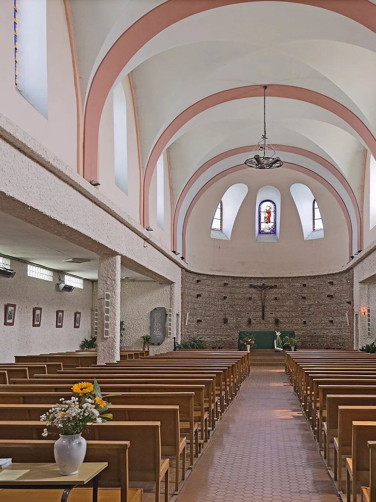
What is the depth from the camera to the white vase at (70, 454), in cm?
304.9
